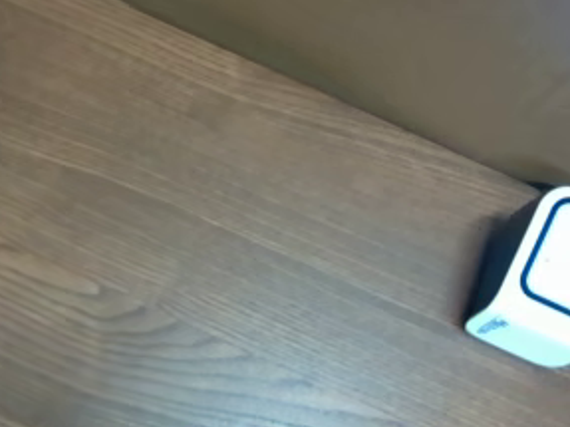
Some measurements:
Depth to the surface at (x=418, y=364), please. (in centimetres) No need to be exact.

55 cm

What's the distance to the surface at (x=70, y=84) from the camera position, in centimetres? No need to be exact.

56 cm

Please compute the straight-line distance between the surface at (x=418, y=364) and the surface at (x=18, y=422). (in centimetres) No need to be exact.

33 cm

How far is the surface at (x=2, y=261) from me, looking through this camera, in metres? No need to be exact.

0.49 m

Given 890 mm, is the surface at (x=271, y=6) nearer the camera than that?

Yes

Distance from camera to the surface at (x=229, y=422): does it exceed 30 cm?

Yes

